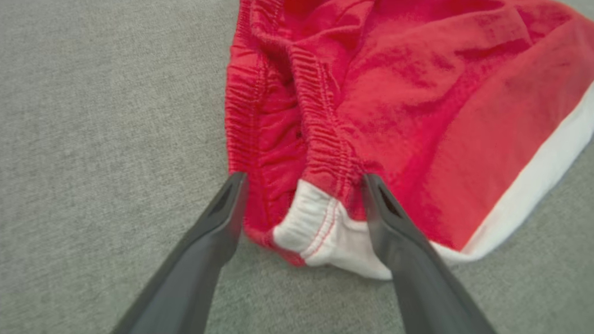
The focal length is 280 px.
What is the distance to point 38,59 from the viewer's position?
14.7 centimetres

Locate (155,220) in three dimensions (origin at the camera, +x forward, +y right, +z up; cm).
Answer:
(10.7, -5.6, -2.1)

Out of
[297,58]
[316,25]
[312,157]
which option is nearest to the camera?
[312,157]

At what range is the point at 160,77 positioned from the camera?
0.144 metres

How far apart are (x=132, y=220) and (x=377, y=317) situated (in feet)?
0.331

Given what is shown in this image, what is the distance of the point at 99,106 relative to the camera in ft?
0.431

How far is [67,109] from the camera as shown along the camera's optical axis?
5.09 inches

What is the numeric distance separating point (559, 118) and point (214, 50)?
0.187 metres

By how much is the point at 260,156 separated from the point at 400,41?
9.2 centimetres

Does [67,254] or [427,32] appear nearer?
[67,254]

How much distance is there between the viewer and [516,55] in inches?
5.22

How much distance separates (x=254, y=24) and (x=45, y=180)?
0.114 meters

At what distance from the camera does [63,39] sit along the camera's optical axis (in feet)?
0.518

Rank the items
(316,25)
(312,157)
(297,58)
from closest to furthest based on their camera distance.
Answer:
1. (312,157)
2. (297,58)
3. (316,25)

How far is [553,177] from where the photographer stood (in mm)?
131

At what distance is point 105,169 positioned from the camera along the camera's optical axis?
11.5 centimetres

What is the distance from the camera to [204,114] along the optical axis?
0.439 ft

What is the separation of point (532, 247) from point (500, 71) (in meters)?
0.084

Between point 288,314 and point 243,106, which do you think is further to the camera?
point 243,106

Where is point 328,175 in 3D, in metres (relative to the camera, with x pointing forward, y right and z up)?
(0.095, 0.011, -0.003)

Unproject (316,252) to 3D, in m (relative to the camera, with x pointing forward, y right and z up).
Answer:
(0.093, 0.007, -0.029)

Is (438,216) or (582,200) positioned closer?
(438,216)
